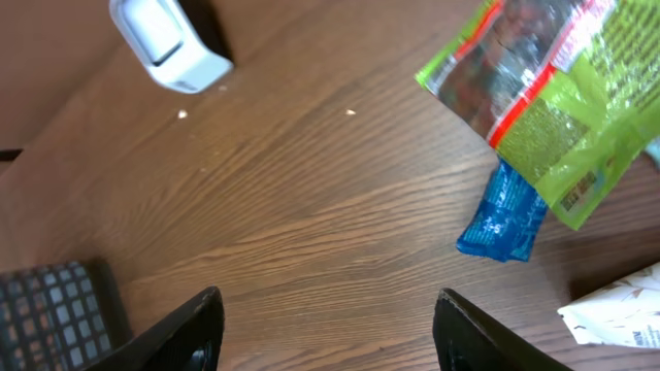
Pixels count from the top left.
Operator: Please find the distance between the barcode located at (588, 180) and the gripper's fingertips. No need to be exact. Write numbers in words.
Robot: Twenty-two centimetres
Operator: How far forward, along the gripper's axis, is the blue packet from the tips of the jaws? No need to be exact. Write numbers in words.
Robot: Seventeen centimetres
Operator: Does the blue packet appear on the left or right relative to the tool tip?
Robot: Right
